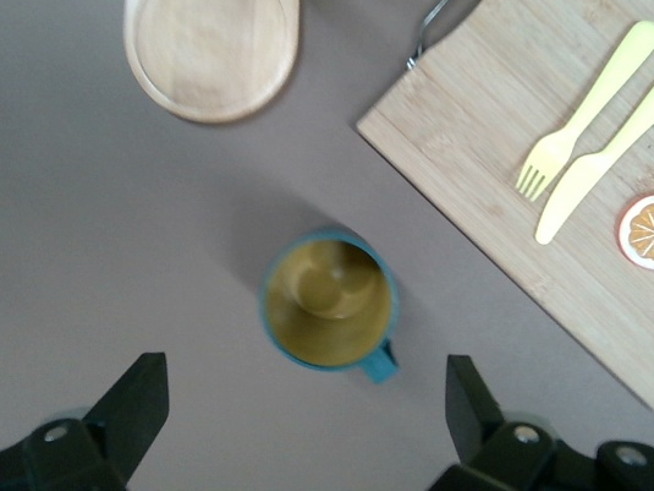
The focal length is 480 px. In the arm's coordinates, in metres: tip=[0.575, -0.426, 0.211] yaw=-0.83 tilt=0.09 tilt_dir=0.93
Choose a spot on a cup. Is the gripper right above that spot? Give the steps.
Cup: at (328, 294)
Where the gripper would land: (329, 281)
Gap right in the image ≈ -0.001 m
Gap up in the image ≈ -0.010 m
Image right, in the arm's axes = (cos(yaw), sin(yaw)) = (cos(-0.83), sin(-0.83)) = (0.675, -0.738)
Image up, in the arm's axes = (-sin(yaw), cos(yaw)) = (0.738, 0.675)
Move = gap right × image right + gap up × image up = -0.001 × (0.675, -0.738) + (-0.010) × (0.738, 0.675) = (-0.008, -0.006) m
New position = tip + move = (0.575, -0.426) + (-0.008, -0.006) = (0.567, -0.432) m
Length of the move = √((-0.008)² + (-0.006)²) = 0.010 m
Lined up (within 0.02 m)? 0.010 < 0.02, so yes
